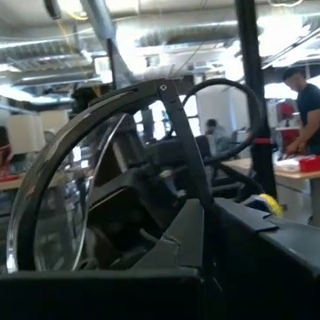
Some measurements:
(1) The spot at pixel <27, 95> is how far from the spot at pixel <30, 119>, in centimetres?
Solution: Approximately 337.8 centimetres
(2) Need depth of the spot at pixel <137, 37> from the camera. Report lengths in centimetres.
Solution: Approximately 422.0 centimetres
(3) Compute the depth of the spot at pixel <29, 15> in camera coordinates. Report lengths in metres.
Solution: Approximately 4.054 metres
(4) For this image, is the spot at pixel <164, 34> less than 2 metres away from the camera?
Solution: No
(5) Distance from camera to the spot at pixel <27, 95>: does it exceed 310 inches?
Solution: No
